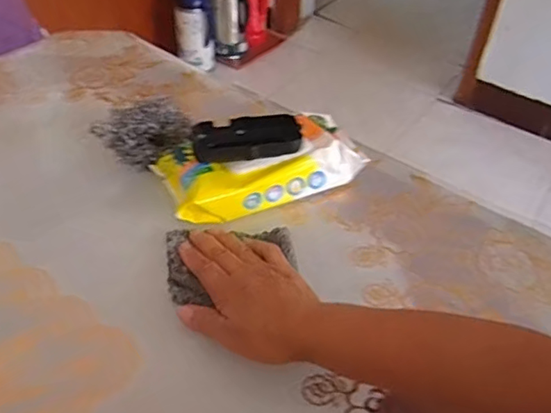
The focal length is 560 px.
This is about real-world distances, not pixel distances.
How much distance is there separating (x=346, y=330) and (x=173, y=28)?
1.855m

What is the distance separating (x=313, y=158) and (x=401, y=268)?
14.2cm

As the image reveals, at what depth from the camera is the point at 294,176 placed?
0.574m

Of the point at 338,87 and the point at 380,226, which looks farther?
the point at 338,87

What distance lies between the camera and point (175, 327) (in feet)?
1.547

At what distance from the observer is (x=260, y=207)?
56.2cm

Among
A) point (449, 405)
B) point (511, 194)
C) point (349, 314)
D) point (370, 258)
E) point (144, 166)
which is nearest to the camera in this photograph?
point (449, 405)

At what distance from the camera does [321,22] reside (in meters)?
2.333

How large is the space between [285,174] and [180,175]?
107 millimetres

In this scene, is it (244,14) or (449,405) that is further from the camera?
(244,14)

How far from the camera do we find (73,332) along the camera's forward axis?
0.471m

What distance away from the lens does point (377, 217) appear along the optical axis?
0.580 metres

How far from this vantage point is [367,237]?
0.559 m

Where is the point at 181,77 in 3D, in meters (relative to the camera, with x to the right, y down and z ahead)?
(-0.128, -0.177, 0.758)

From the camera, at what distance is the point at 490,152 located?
1.958 metres

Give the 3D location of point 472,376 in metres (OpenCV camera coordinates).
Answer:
(0.128, 0.110, 0.363)

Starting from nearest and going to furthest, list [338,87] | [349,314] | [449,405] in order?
[449,405], [349,314], [338,87]

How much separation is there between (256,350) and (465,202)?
0.312 meters

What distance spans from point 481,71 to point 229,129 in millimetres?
1778

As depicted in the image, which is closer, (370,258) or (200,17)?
(370,258)

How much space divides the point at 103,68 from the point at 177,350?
47.8 centimetres

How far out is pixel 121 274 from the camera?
51.0 centimetres

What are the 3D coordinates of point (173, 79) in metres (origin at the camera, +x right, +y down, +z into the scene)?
(-0.139, -0.173, 0.755)
